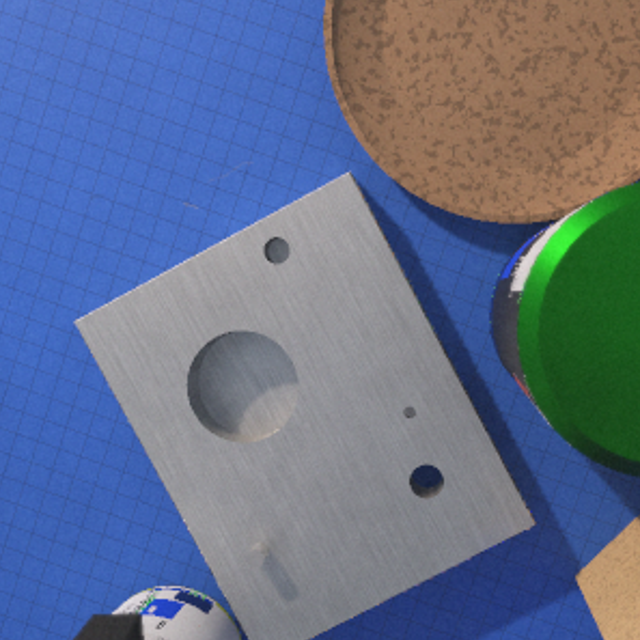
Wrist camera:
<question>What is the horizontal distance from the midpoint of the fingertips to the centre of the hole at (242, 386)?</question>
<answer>0.068m</answer>
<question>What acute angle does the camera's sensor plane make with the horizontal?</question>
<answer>8 degrees</answer>
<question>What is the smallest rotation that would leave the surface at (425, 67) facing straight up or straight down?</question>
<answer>0 degrees</answer>
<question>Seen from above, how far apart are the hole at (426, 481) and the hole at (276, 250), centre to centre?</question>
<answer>0.093m</answer>
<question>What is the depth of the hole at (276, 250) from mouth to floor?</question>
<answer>0.008m</answer>
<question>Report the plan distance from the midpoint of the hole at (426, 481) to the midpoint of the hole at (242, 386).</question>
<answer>0.071m</answer>
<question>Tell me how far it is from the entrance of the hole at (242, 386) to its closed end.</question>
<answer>0.014m</answer>
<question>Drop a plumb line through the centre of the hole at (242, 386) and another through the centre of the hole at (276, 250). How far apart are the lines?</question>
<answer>0.048m</answer>
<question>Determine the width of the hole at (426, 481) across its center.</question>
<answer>0.012m</answer>
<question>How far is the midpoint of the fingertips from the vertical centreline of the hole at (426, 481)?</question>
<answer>0.007m</answer>
